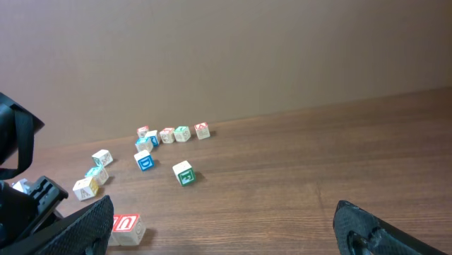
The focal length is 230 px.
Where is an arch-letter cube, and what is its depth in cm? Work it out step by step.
Pixel: (182, 169)
Edges: (179, 162), (189, 183)
Size in pixels = sqrt((189 - 179)^2 + (183 - 162)^2) = 23 px
Physical size: about 4.2 cm
Depth = focal length * physical size / size in pixels = 230 * 4.2 / 23 = 42.0 cm
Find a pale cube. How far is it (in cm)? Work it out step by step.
Pixel: (85, 188)
Edges: (82, 179), (88, 198)
Size in pixels = sqrt((88 - 82)^2 + (198 - 179)^2) = 20 px
Physical size: about 3.9 cm
Depth = focal length * physical size / size in pixels = 230 * 3.9 / 20 = 44.9 cm
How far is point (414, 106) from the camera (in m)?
0.50
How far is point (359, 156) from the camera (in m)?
0.39
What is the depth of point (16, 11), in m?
0.56
